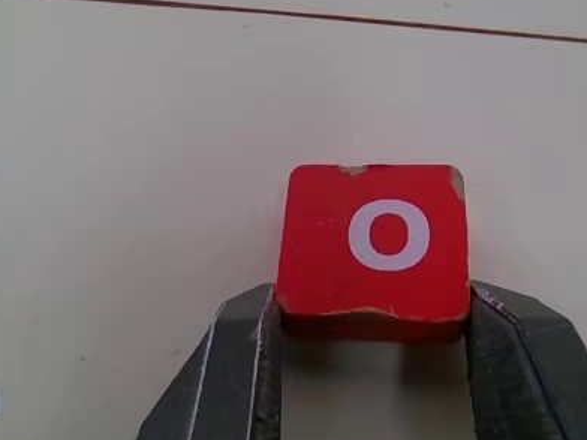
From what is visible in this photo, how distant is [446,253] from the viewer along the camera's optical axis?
3.90 inches

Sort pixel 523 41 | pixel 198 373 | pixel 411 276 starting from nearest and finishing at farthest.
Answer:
pixel 198 373 < pixel 411 276 < pixel 523 41

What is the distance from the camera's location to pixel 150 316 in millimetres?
102

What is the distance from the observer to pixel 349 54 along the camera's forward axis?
138mm

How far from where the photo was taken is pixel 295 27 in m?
0.145

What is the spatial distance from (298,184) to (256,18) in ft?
0.192

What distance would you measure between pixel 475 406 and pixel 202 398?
4.4cm

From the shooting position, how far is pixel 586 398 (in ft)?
0.212

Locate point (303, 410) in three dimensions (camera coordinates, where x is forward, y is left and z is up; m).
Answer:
(0.094, -0.002, -0.031)

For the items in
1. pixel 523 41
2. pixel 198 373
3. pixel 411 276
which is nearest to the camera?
pixel 198 373

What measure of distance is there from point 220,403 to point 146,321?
3.9 centimetres

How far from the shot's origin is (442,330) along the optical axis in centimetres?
9.5

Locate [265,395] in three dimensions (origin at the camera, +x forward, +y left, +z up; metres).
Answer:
(0.072, 0.003, -0.022)

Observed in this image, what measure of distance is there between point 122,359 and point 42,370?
0.015 metres

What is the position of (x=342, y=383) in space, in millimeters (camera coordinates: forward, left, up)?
(96, -8, -27)

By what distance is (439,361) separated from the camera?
0.098m

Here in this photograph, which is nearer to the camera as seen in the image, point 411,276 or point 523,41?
point 411,276

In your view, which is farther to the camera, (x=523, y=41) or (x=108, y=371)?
(x=523, y=41)

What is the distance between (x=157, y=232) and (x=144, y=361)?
0.025m

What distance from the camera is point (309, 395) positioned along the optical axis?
95mm

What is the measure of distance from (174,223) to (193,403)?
0.158 feet

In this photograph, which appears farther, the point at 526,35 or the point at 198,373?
the point at 526,35

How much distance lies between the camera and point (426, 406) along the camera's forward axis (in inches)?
3.71
